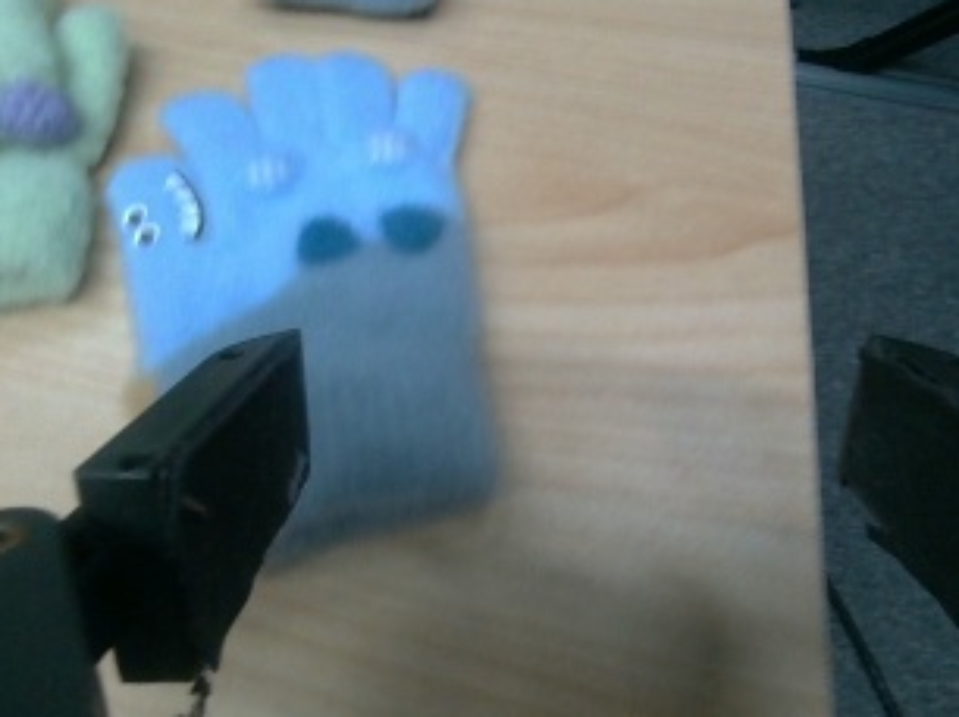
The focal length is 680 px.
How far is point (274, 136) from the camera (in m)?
0.166
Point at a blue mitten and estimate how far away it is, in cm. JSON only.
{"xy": [293, 230], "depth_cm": 14.8}
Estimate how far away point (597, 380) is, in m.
0.144
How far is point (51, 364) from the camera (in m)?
0.140
